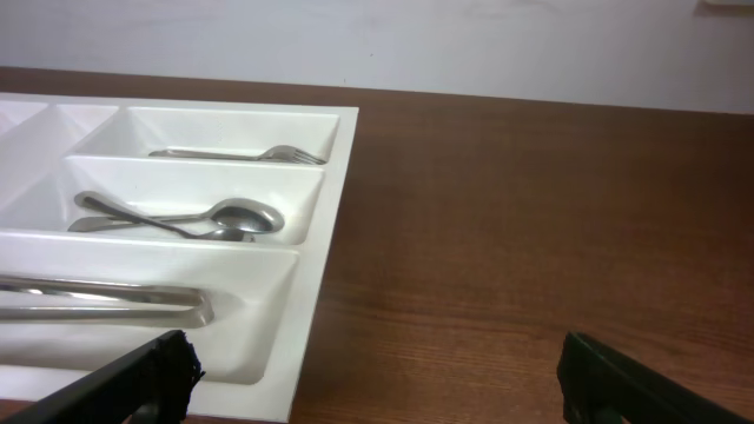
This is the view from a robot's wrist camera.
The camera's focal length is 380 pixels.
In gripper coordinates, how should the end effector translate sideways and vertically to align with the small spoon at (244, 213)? left: 4.9 inches / down: 3.2 inches
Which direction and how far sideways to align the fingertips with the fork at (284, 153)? left: 4.1 inches
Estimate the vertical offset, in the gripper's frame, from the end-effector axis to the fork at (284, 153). down: 2.0 inches
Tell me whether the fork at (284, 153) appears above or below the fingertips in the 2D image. above
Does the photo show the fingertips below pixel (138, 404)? no
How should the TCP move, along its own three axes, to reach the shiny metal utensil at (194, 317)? left: 5.5 inches / down: 5.0 inches / forward: 6.3 inches
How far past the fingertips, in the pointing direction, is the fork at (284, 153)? 13.7 inches
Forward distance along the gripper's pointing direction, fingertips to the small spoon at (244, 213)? 10.0 inches
